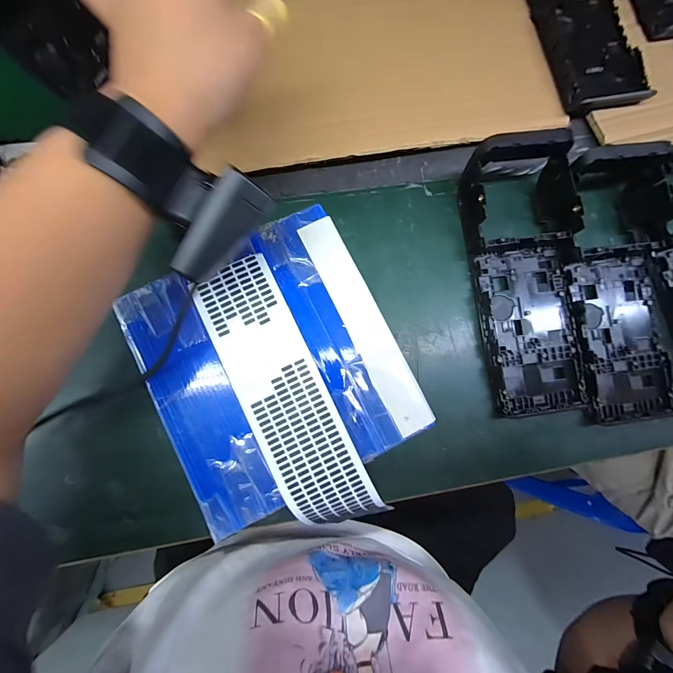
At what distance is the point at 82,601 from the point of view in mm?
605

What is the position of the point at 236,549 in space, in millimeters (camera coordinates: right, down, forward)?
(-90, 192, 271)

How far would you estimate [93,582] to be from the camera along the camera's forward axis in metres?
0.623

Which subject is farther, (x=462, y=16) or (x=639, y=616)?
(x=462, y=16)

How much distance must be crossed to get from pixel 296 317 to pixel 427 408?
0.421 feet

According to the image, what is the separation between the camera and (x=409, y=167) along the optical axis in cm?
27.1

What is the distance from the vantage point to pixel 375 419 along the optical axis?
238 millimetres

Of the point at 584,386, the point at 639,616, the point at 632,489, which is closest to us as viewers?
the point at 639,616

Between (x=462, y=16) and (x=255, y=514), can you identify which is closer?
(x=255, y=514)

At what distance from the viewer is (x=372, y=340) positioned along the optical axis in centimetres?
24.7

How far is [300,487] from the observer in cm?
22.8

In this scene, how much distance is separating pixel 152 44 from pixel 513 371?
0.997 ft

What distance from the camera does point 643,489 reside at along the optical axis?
18.34 inches

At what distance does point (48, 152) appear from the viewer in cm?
12.7

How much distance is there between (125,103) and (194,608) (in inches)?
11.69

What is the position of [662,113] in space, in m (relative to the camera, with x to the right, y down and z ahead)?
(0.320, -0.218, 0.295)

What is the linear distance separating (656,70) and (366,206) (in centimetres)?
32.3

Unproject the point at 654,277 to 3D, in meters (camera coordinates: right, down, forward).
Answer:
(0.283, -0.052, 0.267)

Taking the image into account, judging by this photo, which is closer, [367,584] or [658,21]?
[367,584]

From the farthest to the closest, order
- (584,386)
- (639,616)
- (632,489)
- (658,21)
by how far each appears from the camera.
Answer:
(632,489), (658,21), (584,386), (639,616)

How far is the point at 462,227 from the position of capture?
26.7cm

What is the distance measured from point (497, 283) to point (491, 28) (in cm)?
26.3

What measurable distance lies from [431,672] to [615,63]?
50.9 cm
